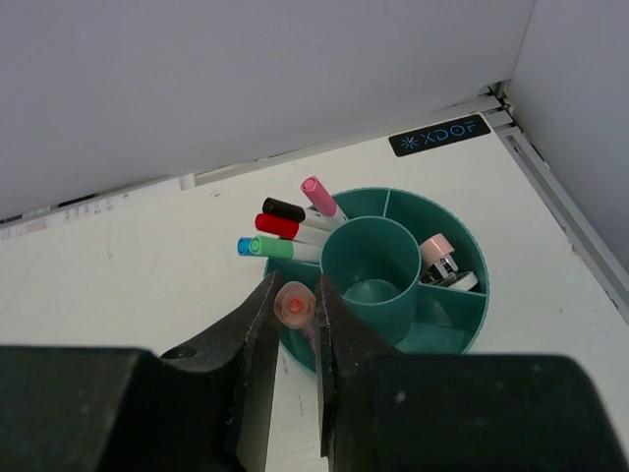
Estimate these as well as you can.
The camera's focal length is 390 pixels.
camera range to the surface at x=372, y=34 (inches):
15
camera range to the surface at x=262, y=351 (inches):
4
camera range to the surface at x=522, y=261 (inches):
14
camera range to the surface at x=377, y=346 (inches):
3
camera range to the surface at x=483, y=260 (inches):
10
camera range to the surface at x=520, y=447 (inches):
1
